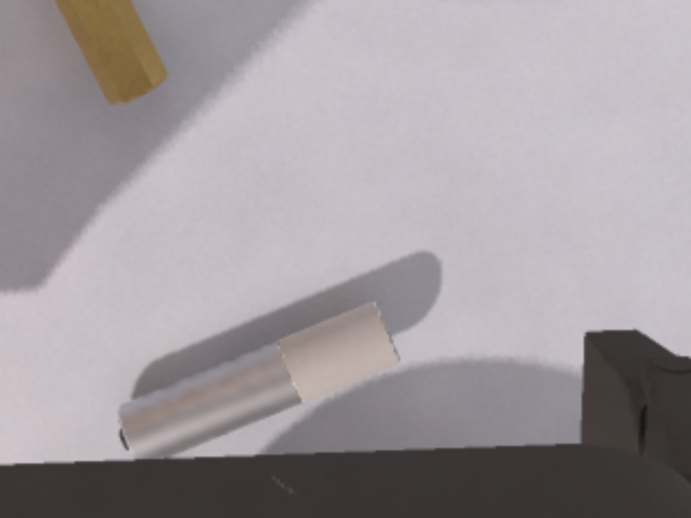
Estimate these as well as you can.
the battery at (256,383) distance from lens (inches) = 7.6
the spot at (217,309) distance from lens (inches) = 7.8
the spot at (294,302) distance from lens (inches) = 7.8
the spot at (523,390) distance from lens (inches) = 8.3
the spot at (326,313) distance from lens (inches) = 7.9
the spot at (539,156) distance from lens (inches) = 7.8
